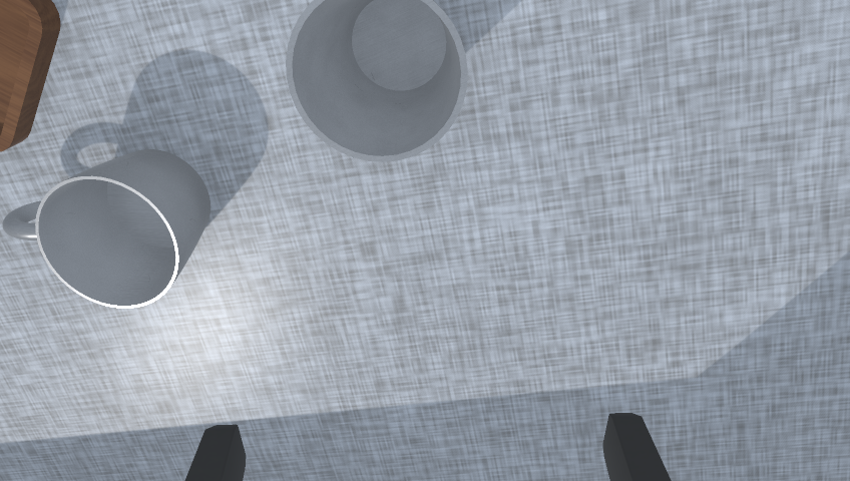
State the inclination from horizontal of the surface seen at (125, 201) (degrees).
0 deg
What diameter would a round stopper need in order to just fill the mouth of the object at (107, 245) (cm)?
7.7 cm
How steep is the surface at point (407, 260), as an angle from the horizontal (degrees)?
0 deg
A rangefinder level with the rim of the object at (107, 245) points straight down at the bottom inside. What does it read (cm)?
6.1 cm
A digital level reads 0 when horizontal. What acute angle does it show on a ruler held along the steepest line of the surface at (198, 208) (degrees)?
82 deg
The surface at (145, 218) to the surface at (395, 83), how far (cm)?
18.5 cm
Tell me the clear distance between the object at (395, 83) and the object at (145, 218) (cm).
10.3 cm
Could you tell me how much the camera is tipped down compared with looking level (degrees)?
63 deg
